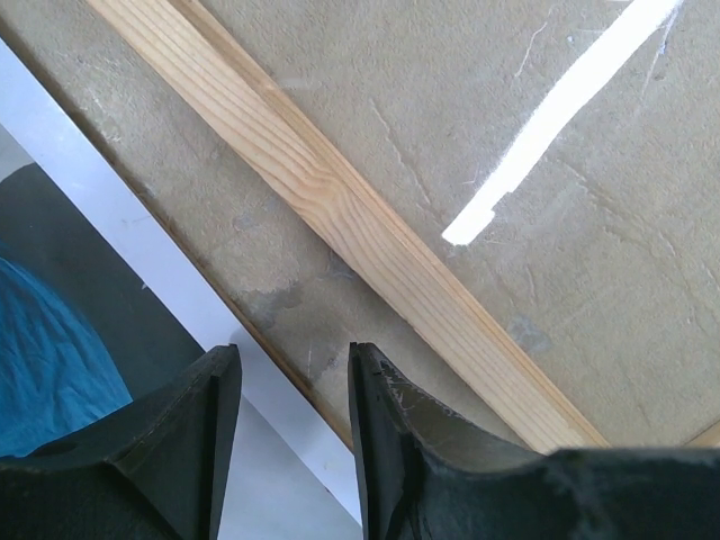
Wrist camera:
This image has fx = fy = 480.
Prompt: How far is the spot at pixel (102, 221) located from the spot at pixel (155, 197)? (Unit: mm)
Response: It comes to 17 mm.

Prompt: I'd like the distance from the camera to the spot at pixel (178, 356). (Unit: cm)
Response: 15.3 cm or so.

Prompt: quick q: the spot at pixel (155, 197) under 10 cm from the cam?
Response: no

